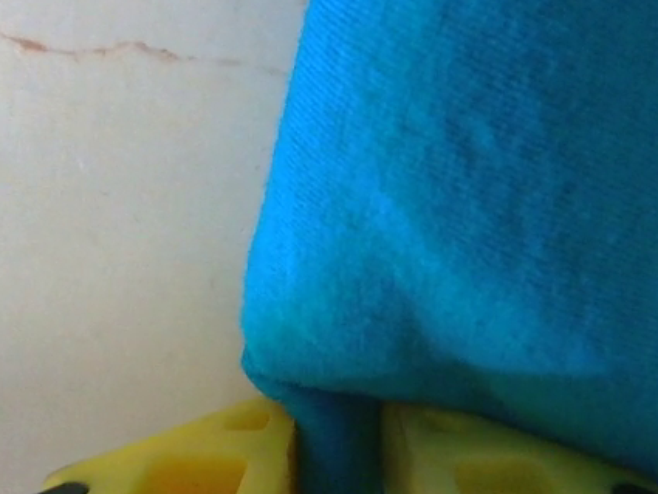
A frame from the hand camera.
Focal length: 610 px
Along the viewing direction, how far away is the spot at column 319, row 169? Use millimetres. 66 mm from the camera.
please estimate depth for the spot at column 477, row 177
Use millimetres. Approximately 63 mm.
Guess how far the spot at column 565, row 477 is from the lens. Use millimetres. Approximately 68 mm.
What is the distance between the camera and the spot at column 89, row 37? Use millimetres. Roughly 74 mm from the viewpoint.
